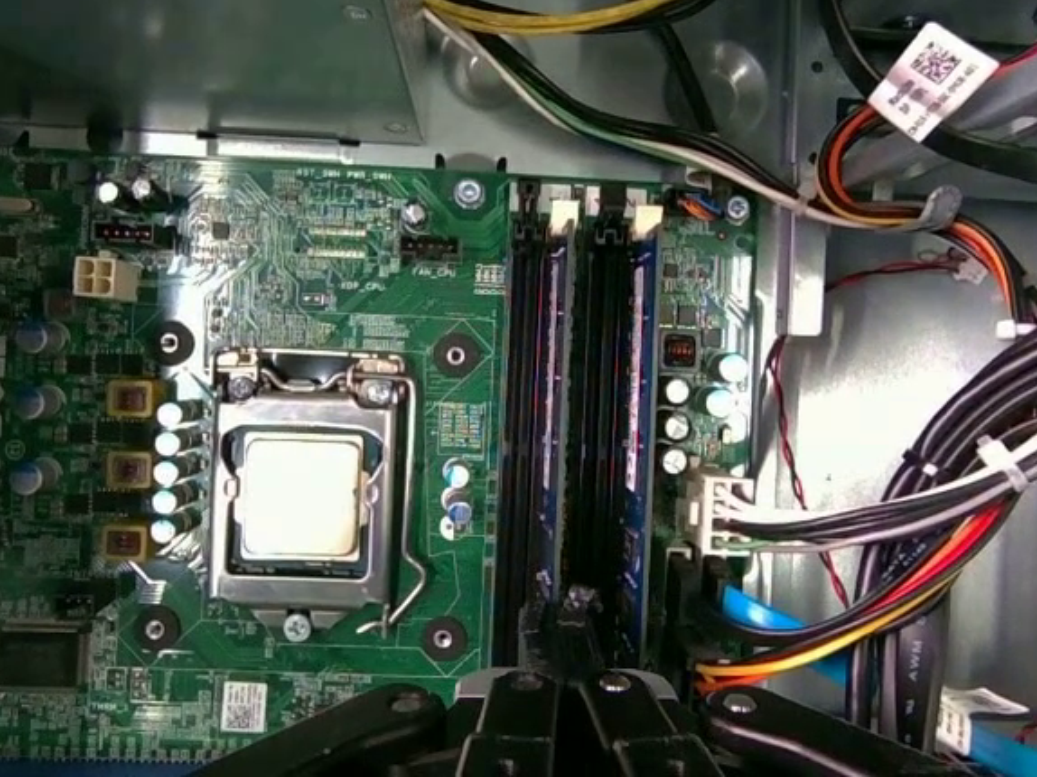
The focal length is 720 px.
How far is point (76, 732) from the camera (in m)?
0.18
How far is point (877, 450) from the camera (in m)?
0.21
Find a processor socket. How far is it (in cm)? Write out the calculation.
Pixel: (300, 496)
Opposite edges: (297, 559), (300, 434)
Apparent span = √((300 - 297)² + (559 - 434)²) = 125 px
Real span ≈ 3.2 cm
Distance from the camera = focal length · real span / apparent span = 720 · 3.2 / 125 = 18.4 cm
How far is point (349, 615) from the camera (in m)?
0.19
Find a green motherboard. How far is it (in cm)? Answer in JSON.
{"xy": [317, 255], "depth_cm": 19.0}
